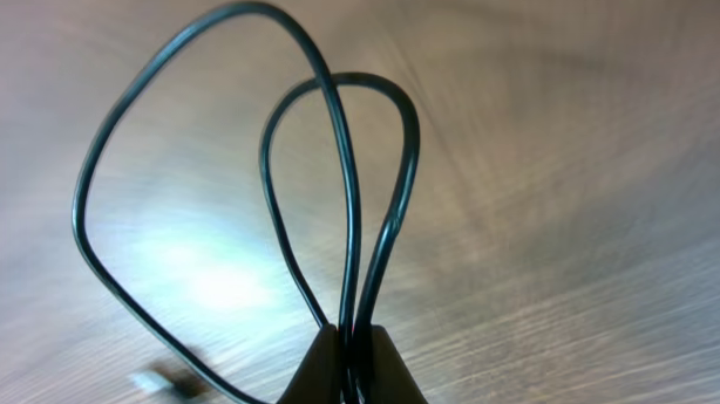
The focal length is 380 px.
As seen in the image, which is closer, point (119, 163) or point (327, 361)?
point (327, 361)

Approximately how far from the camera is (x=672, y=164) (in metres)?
0.131

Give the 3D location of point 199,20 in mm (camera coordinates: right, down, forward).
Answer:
(-75, -85, 176)

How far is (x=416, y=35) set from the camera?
15.1 cm

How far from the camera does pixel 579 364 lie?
0.464 feet

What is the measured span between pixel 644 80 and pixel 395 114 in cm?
8.7

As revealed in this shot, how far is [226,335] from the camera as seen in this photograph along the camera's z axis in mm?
181

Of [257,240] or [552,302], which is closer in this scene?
[552,302]

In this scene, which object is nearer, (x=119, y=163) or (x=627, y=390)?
(x=627, y=390)

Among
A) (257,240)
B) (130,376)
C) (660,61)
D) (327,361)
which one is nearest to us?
(327,361)

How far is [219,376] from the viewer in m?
0.184

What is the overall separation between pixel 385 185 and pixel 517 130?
0.179 ft

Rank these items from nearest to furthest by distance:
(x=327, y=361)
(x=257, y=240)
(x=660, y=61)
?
(x=327, y=361) → (x=660, y=61) → (x=257, y=240)

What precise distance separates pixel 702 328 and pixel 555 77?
0.330 feet

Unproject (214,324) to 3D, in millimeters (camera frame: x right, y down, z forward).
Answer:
(-71, 60, 183)

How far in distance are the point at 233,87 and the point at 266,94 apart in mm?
17

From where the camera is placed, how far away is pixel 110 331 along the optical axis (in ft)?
0.658

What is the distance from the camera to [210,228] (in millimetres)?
180

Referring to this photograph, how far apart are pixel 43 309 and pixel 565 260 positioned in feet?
0.885

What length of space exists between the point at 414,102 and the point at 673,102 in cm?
8.8

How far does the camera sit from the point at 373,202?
15.9 cm

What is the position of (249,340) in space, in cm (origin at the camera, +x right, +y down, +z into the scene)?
(-5.2, 6.5, 17.8)

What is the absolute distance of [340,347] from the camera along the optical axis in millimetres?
82
